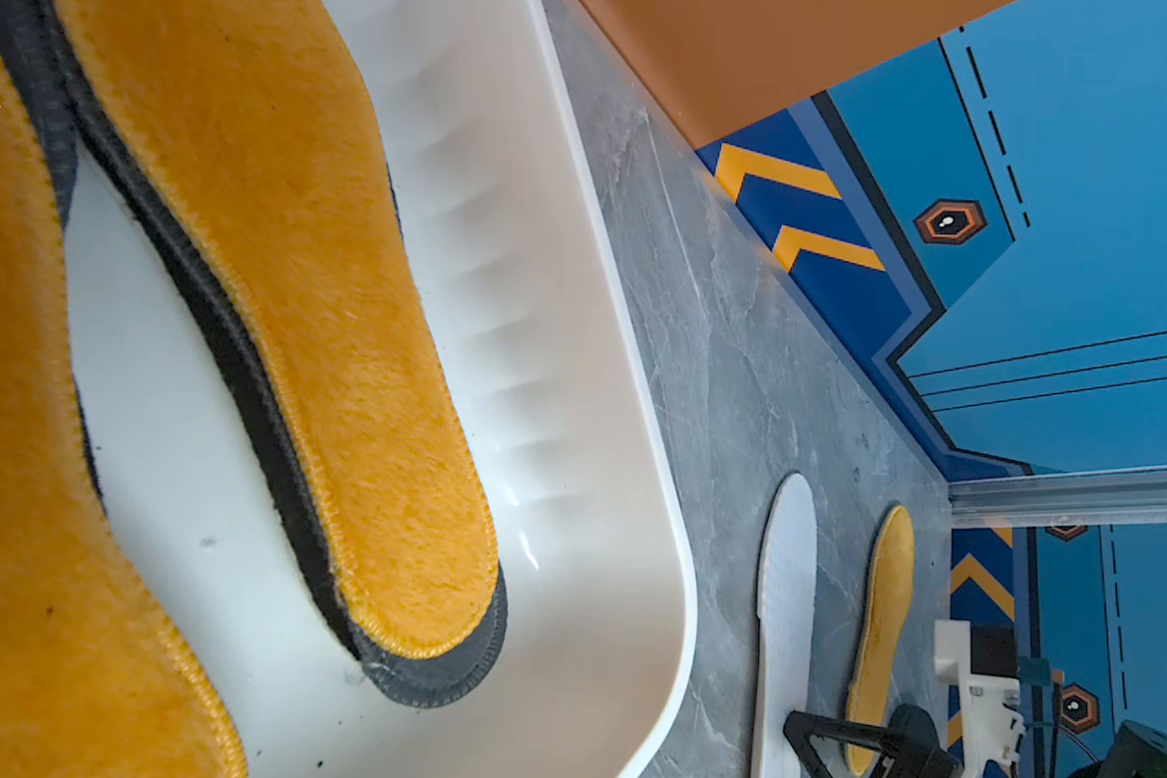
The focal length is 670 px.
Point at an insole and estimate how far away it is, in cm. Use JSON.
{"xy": [222, 106], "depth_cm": 17.6}
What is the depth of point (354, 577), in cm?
19.0
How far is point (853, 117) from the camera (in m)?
0.406
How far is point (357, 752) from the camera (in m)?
0.215
